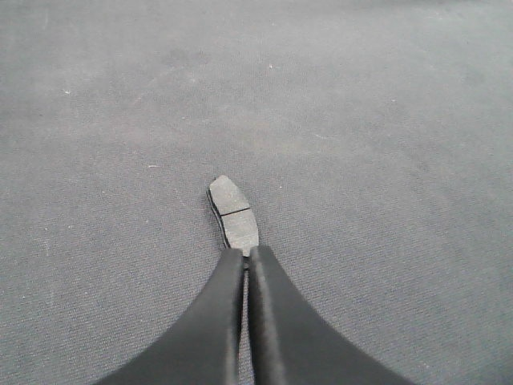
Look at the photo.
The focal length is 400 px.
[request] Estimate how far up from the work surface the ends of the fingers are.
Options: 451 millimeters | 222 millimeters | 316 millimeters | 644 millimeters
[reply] 222 millimeters
